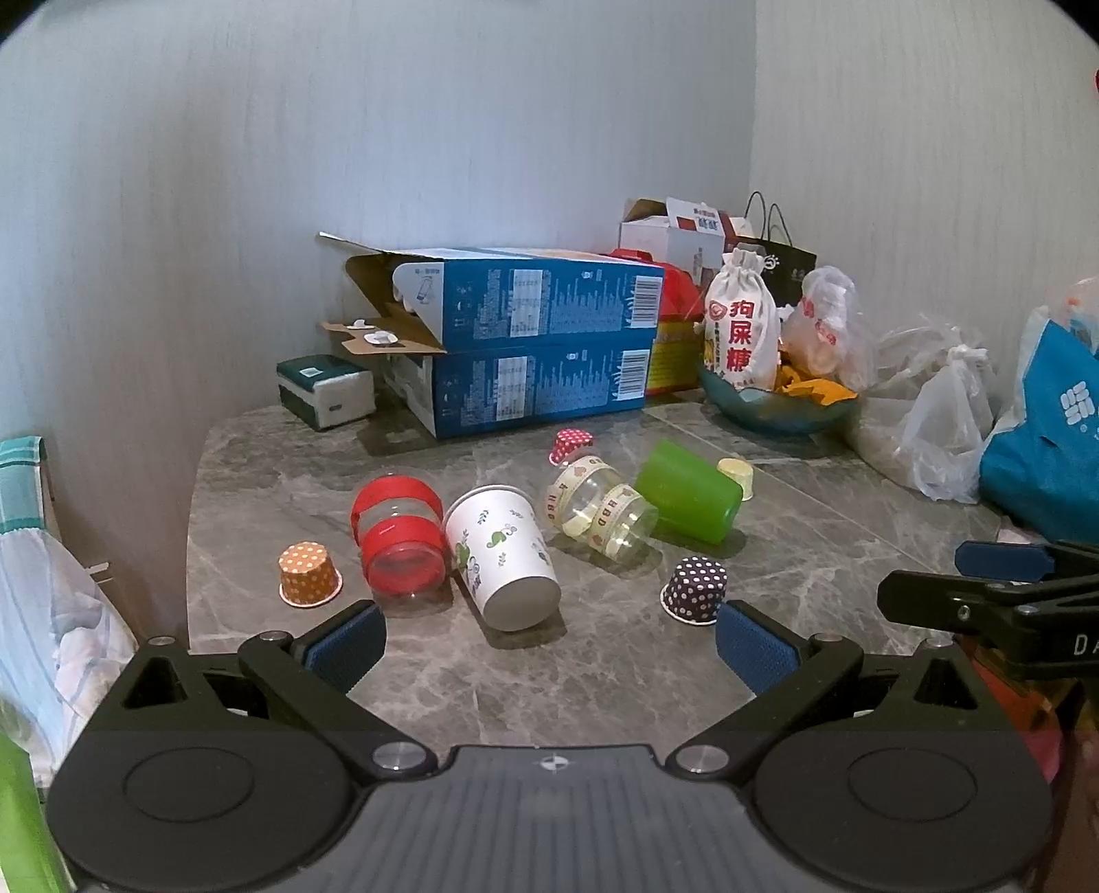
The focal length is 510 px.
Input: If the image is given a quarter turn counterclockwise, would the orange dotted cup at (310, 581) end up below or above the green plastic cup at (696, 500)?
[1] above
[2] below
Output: [2]
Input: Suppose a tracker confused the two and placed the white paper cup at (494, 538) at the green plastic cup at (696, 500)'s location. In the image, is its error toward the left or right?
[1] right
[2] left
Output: [1]
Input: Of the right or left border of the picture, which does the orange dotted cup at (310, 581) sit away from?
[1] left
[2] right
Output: [2]
